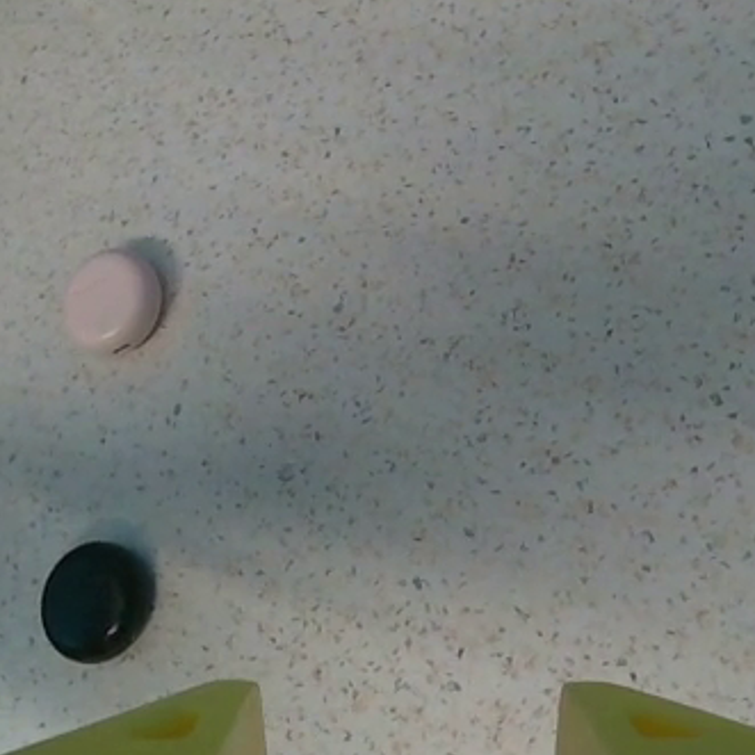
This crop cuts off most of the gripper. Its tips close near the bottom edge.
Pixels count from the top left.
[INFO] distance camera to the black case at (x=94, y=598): 36.0 cm
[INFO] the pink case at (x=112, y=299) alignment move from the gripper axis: 12.9 cm left, 6.6 cm down
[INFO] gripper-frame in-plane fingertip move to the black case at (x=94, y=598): 12.4 cm left, 16.1 cm down
